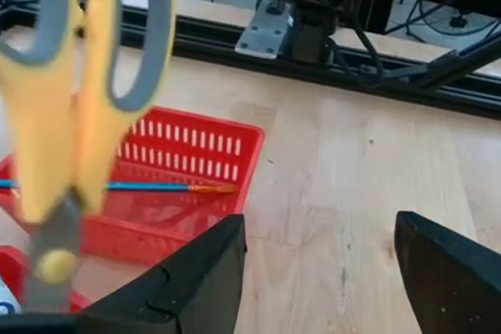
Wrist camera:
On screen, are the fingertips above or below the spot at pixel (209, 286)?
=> Above
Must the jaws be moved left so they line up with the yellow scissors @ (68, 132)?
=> Yes
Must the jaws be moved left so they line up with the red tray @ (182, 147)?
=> Yes
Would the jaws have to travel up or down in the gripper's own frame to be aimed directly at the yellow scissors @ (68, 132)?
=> up
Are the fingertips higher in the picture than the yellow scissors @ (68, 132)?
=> No
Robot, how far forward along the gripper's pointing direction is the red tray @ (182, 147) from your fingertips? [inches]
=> 7.9
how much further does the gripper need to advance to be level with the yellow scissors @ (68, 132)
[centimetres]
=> 2.1
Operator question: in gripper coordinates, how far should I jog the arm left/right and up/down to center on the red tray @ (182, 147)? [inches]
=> left 3.5 and down 1.8
